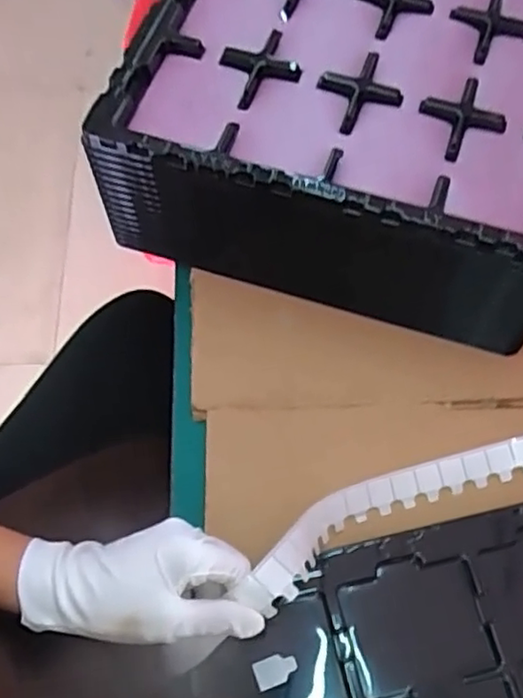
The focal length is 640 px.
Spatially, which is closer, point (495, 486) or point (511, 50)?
point (495, 486)

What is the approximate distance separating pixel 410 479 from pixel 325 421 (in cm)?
8.8

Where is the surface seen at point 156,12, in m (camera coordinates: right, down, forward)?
(-0.086, -0.275, 0.583)

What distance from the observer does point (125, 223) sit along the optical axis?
1.951 ft

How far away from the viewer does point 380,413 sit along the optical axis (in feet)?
1.774

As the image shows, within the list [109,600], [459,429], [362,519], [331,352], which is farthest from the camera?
[331,352]

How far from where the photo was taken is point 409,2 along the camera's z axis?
58.1 centimetres

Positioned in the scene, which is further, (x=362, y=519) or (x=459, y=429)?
(x=459, y=429)

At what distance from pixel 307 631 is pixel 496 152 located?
1.254ft

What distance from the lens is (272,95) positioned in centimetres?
54.9

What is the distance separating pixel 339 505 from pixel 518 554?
0.135 metres

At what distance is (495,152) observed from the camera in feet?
1.666

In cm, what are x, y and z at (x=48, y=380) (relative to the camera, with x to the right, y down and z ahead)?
(-21.4, 3.4, 65.7)

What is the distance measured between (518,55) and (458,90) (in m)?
0.066

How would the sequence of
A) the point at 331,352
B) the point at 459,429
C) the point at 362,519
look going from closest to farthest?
the point at 362,519 < the point at 459,429 < the point at 331,352

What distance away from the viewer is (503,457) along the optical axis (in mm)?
504

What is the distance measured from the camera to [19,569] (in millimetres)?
399

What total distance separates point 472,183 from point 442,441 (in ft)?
0.685

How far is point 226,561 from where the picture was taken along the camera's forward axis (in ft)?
1.292

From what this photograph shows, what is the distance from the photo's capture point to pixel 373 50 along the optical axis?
0.563 metres

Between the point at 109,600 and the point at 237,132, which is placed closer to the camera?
the point at 109,600

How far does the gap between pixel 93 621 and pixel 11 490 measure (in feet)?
0.759

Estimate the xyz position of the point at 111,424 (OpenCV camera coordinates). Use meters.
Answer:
(-0.144, 0.075, 0.620)
